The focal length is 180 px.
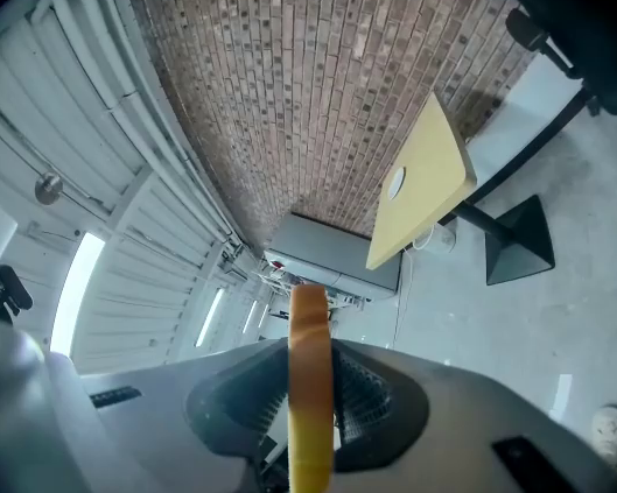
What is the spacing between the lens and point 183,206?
7.426ft

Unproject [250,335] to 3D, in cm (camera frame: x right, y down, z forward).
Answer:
(-191.5, 288.4, 516.8)

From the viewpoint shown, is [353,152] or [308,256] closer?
[353,152]

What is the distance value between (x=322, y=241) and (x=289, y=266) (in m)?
0.492

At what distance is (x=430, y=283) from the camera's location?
1.360 meters

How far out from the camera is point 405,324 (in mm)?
1514

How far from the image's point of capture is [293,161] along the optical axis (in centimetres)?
147.2

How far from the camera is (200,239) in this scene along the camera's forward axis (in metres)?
2.912

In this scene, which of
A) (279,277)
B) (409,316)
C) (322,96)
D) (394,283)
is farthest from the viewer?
(279,277)

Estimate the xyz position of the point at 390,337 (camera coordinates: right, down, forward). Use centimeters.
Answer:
(90.8, 99.4, 169.4)

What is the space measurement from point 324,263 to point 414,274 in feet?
3.213

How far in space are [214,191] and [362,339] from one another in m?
3.111

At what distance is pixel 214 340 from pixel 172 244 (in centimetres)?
396.2

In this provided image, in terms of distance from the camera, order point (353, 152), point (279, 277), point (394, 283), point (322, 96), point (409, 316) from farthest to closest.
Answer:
point (279, 277) > point (394, 283) > point (409, 316) > point (353, 152) > point (322, 96)

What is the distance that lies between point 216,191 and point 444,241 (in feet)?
9.212

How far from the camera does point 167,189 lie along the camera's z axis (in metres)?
1.870

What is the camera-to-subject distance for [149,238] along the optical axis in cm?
181.3

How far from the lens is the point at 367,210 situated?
68.00 inches

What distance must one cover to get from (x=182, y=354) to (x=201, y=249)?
2.169 meters

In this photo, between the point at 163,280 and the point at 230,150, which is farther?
the point at 163,280

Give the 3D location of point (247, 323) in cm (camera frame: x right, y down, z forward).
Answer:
(-200.6, 252.1, 529.0)

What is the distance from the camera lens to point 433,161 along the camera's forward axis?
17.89 inches
